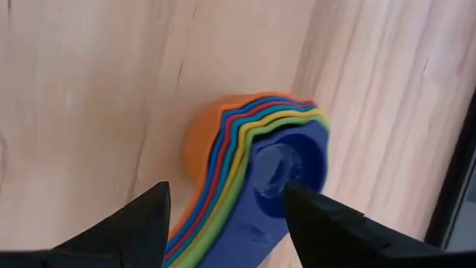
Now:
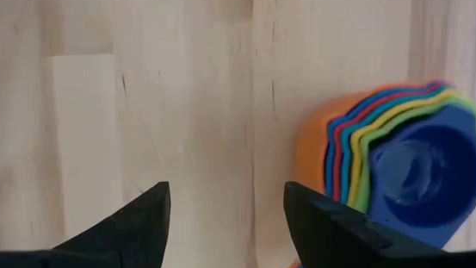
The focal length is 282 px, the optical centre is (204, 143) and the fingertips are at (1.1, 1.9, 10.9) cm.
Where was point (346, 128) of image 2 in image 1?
[237, 120]
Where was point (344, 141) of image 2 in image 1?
[234, 131]
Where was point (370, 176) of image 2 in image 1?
[247, 167]
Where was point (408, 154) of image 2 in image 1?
[277, 156]
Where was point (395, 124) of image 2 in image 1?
[276, 126]
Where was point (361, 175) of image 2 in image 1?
[240, 165]
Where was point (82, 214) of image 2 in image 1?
out of view
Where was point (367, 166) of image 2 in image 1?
[247, 157]
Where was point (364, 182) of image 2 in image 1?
[241, 171]
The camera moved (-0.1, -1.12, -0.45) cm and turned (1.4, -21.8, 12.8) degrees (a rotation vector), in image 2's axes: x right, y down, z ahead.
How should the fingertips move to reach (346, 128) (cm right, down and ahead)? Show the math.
Same point in image 1: (237, 120)
Lens distortion: small
Corrected for the turn = (237, 120) rotated by (-1.4, 21.8, -12.8) degrees = (349, 104)
Disparity in y = 104 - 128 = -24 px
Pixels from centre = 104 - 143 = -39 px
Depth = (focal length * move down - pixels from centre * move ahead) / disparity = (282 * (-1.12) - (-39) * (-0.45)) / (-24) = (-315.84 - 17.55) / (-24) = -333.39 / (-24) = 13.9 cm
Right of the camera = (x - centre x) * depth / focal length = (346 - 204) * 13.9 / 282 = 7.0 cm
Down from the camera = (y - centre y) * depth / focal length = (128 - 143) * 13.9 / 282 = -0.7 cm
From the fingertips = (right, down, depth) - fingertips = (7.0, -0.7, 13.9) - (1.1, 1.9, 10.9) = (5.9, -2.6, 3.0) cm
Between the fingers? no
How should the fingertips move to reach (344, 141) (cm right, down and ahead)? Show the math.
Same point in image 1: (234, 131)
Lens distortion: small
Corrected for the turn = (234, 131) rotated by (-1.4, 21.8, -12.8) degrees = (349, 117)
Disparity in y = 117 - 141 = -24 px
Pixels from centre = 117 - 143 = -26 px
Depth = (focal length * move down - pixels from centre * move ahead) / disparity = (282 * (-1.12) - (-26) * (-0.45)) / (-24) = (-315.84 - 11.7) / (-24) = -327.54 / (-24) = 13.6 cm
Right of the camera = (x - centre x) * depth / focal length = (344 - 204) * 13.6 / 282 = 6.8 cm
Down from the camera = (y - centre y) * depth / focal length = (141 - 143) * 13.6 / 282 = -0.1 cm
From the fingertips = (right, down, depth) - fingertips = (6.8, -0.1, 13.6) - (1.1, 1.9, 10.9) = (5.7, -2.0, 2.7) cm
Between the fingers? no
